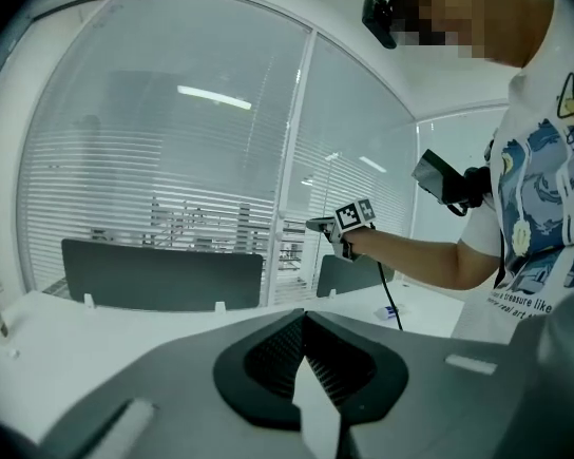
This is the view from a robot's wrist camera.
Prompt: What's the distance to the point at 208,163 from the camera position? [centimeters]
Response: approximately 53.6 cm

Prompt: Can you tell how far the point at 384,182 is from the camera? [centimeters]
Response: approximately 94.7 cm

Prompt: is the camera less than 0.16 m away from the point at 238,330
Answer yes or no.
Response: yes

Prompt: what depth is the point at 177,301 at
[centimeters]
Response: approximately 50.4 cm

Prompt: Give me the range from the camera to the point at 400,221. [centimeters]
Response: approximately 108.5 cm

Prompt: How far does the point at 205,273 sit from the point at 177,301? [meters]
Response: approximately 0.152 m

